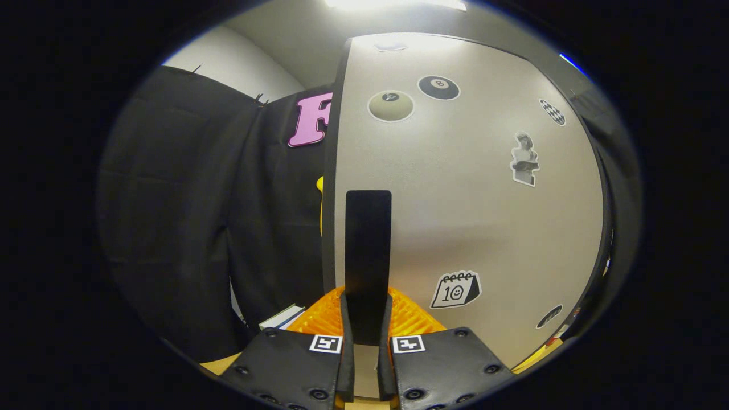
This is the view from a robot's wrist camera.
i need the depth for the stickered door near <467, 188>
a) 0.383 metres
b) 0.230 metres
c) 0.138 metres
c
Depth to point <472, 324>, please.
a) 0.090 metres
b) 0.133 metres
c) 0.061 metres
b
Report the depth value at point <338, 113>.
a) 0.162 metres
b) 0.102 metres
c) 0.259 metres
a
